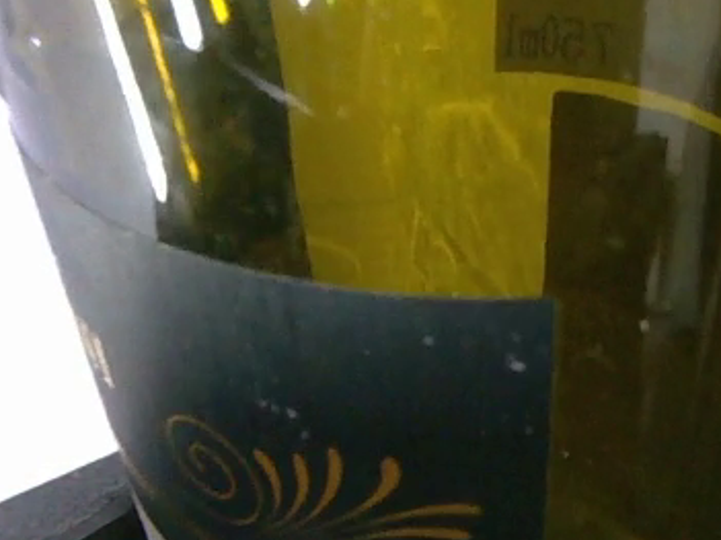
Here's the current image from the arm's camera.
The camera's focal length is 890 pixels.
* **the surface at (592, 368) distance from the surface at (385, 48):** 0.9 in
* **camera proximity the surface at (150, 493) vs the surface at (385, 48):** the surface at (385, 48)
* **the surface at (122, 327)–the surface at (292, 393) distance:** 0.6 in
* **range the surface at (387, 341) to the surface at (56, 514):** 2.0 in
